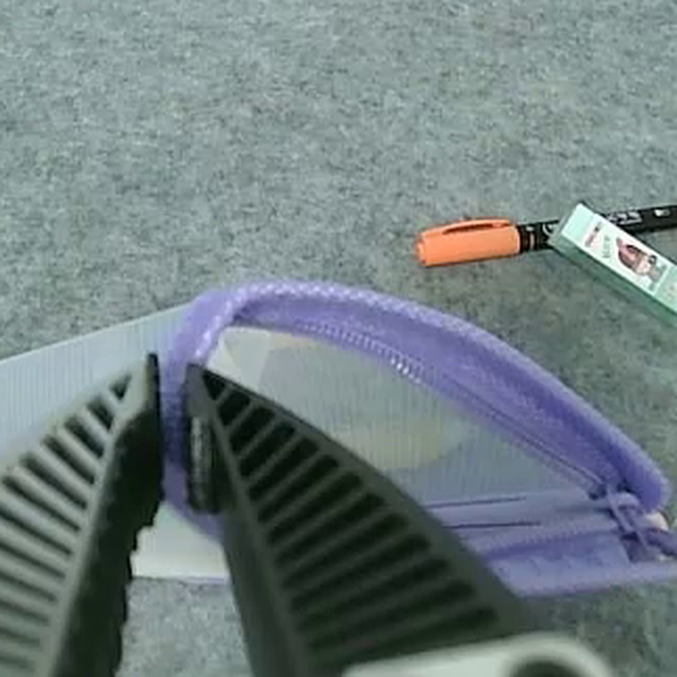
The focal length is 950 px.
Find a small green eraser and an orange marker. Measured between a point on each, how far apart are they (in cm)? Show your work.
Small green eraser: at (621, 263), depth ≈ 31.3 cm
Orange marker: at (462, 242), depth ≈ 30.5 cm
Gap in the image plane ≈ 5.4 cm
Depth gap = 31.3 - 30.5 = 0.8 cm
Total distance = √(gap in the image plane² + depth gap²) = √(5.4² + 0.8²) = 5.5 cm
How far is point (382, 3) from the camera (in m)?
0.34
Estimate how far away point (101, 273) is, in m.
0.31
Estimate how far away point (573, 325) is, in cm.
31.8
